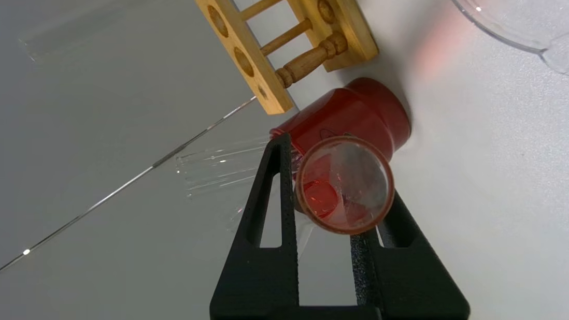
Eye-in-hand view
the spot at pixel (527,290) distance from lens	27 cm.
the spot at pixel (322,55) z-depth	24 cm.
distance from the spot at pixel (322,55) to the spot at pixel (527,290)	26 cm.
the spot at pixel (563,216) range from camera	20 cm.
